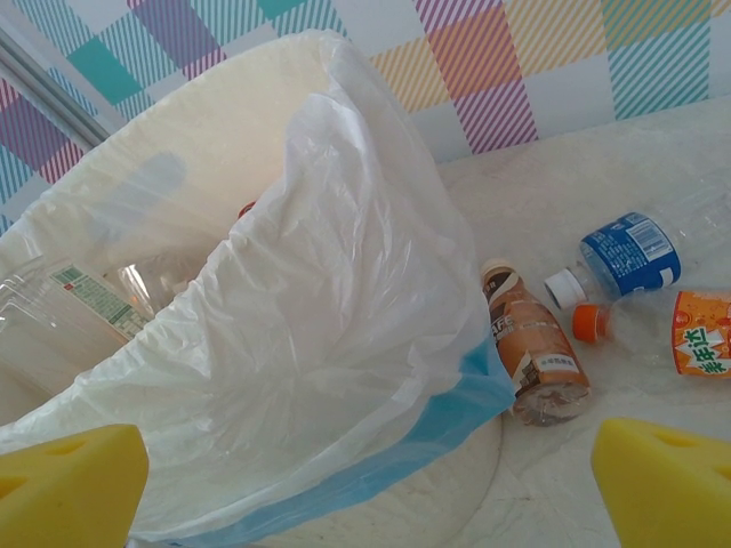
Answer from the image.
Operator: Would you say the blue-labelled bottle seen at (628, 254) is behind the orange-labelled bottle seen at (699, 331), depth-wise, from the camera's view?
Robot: Yes
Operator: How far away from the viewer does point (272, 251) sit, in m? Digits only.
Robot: 0.130
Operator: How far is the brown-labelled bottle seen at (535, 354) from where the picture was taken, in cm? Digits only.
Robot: 31.8
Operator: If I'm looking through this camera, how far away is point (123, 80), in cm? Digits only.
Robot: 68.5
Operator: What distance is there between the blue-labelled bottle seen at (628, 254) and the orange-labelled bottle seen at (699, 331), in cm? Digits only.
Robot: 7.5
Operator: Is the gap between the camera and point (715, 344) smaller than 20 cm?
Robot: No
